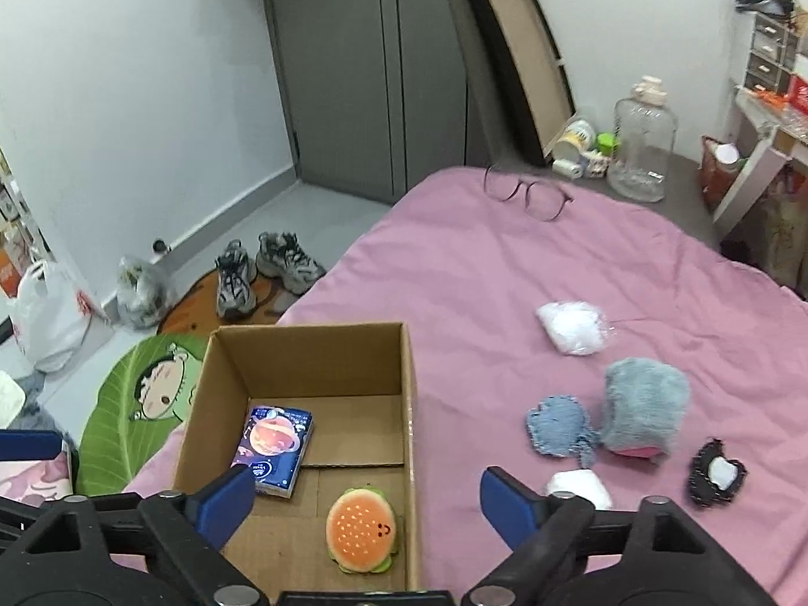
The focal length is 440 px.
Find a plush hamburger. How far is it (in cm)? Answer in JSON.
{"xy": [361, 520], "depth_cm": 29.5}
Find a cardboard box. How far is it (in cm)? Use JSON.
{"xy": [351, 375], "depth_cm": 37.9}
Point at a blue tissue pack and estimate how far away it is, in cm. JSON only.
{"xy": [273, 443], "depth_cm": 34.7}
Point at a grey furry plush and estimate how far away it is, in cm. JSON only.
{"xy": [646, 393], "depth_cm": 28.4}
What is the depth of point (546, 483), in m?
0.329
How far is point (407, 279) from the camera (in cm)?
49.8
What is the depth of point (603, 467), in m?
0.327
